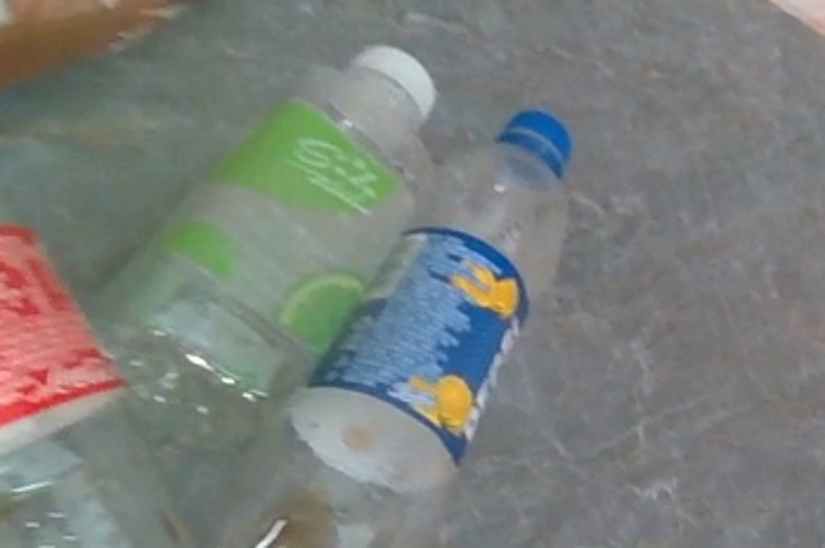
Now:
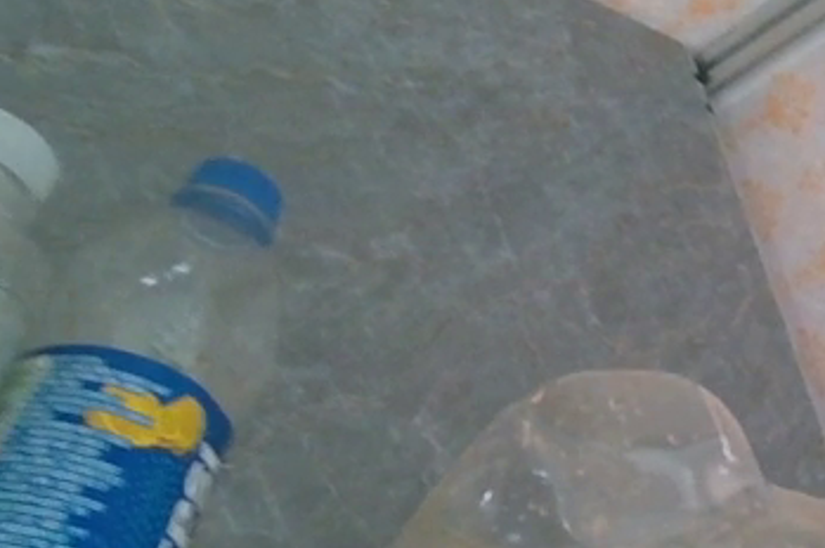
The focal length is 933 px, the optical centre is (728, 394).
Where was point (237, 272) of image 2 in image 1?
[544, 196]
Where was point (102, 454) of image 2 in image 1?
[459, 306]
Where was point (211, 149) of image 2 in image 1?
[512, 106]
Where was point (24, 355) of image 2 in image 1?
[408, 232]
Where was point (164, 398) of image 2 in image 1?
[498, 275]
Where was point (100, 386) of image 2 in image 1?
[460, 259]
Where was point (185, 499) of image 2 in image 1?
[500, 352]
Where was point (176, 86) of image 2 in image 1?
[494, 54]
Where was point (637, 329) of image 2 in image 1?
[807, 309]
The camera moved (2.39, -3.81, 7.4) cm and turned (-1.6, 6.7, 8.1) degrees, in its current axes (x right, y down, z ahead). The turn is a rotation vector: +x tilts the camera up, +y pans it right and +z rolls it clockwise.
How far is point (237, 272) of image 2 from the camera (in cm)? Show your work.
In image 1: (544, 196)
Lens distortion: small
Corrected for the turn = (544, 196) rotated by (1.6, -6.7, -8.1) degrees = (397, 199)
Disparity in x = 397 - 237 = 160 px
Pixels from centre = 397 - 728 = -331 px
Depth = (focal length × move right - pixels from centre × move ahead) / disparity = (933 × 2.39 - (-331) × 7.4) / 160 = (2229.87 - (-2449.4)) / 160 = 4679.27 / 160 = 29.2 cm
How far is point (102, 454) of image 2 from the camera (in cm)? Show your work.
In image 1: (459, 306)
Lens distortion: small
Corrected for the turn = (459, 306) rotated by (1.6, -6.7, -8.1) degrees = (323, 324)
Disparity in x = 323 - 102 = 221 px
Pixels from centre = 323 - 728 = -405 px
Depth = (focal length × move right - pixels from centre × move ahead) / disparity = (933 × 2.39 - (-405) × 7.4) / 221 = (2229.87 - (-2997)) / 221 = 5226.87 / 221 = 23.7 cm
